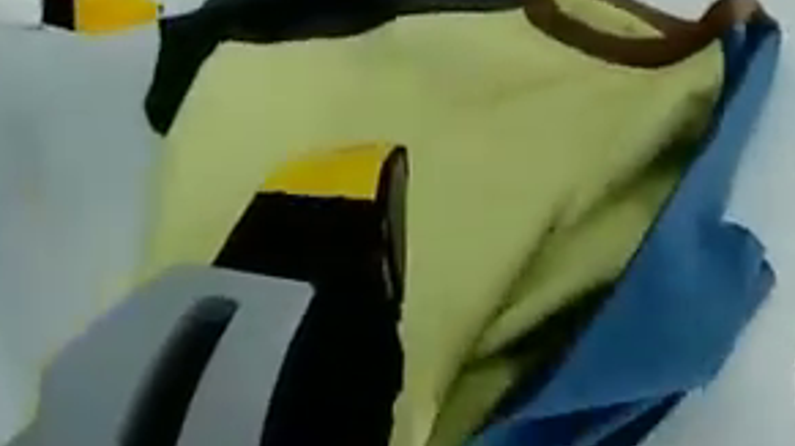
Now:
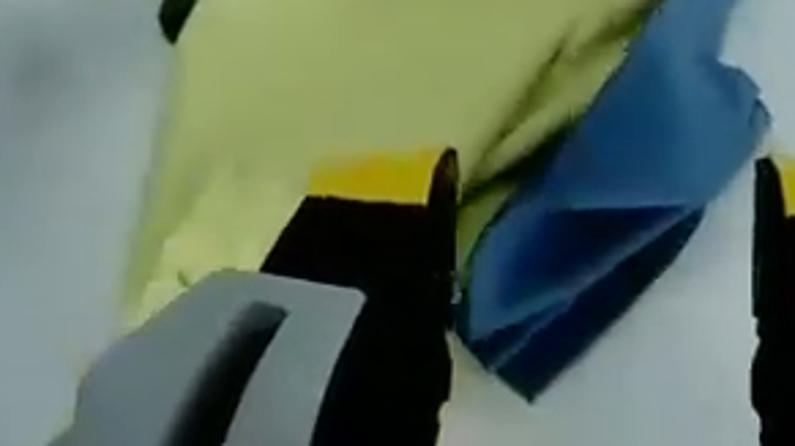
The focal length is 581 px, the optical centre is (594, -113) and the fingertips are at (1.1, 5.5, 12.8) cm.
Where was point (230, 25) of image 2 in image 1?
[217, 134]
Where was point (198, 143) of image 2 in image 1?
[185, 246]
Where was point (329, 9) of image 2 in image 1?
[316, 117]
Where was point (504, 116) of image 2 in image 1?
[501, 286]
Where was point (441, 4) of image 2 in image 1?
[435, 132]
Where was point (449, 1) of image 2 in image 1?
[444, 123]
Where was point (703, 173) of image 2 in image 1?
[702, 354]
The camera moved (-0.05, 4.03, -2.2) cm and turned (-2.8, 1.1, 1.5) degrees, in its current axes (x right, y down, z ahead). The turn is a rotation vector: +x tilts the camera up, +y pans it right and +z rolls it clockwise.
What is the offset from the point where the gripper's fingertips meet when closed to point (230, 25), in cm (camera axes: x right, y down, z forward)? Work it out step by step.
Same point in image 1: (217, 134)
Lens distortion: too large to triangulate
Depth by eye ≈ 22.7 cm
Right of the camera ≈ -16.9 cm
Down from the camera ≈ 6.4 cm
From the fingertips = (right, down, depth) - fingertips = (-16.9, 6.4, 22.7) - (1.1, 5.5, 12.8) = (-18.0, 0.9, 9.9) cm
Would the fingertips close on that exact spot? no
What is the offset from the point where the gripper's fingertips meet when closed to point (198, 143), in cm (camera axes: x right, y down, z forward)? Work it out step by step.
Same point in image 1: (185, 246)
Lens distortion: too large to triangulate
Depth by eye ≈ 17.0 cm
Right of the camera ≈ -15.3 cm
Down from the camera ≈ 9.9 cm
From the fingertips = (right, down, depth) - fingertips = (-15.3, 9.9, 17.0) - (1.1, 5.5, 12.8) = (-16.4, 4.4, 4.2) cm
Would the fingertips close on that exact spot? no
